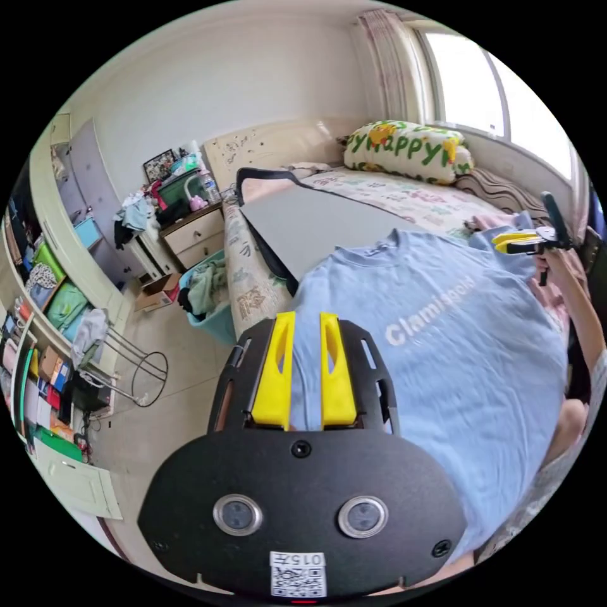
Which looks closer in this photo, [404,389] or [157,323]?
[404,389]

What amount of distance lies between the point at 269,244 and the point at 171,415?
914 mm

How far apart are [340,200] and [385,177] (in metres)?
0.650

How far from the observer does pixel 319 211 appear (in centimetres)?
62.2

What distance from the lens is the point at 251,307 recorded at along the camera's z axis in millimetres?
371

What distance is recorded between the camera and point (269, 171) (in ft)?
3.307

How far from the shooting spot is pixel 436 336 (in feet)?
0.730

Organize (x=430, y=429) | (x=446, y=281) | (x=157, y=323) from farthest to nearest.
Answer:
1. (x=157, y=323)
2. (x=446, y=281)
3. (x=430, y=429)

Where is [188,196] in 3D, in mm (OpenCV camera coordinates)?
(-894, -851, 1007)

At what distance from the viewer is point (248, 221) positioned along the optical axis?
28.04 inches

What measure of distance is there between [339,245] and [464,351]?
358mm

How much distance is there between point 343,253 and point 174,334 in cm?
115.1

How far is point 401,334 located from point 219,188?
1.769 metres

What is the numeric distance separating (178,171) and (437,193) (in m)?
1.739

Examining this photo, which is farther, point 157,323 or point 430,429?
point 157,323

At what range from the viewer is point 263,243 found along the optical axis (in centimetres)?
52.2

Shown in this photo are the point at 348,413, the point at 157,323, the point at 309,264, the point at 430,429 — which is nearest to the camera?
the point at 348,413

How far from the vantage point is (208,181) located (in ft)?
3.403

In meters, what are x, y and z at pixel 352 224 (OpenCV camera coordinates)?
(0.144, -0.263, 0.506)

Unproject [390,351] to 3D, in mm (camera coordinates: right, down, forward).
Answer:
(116, 58, 226)

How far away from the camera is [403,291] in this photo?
29.0cm

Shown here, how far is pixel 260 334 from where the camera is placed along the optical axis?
99mm

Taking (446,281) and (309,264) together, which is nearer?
(446,281)
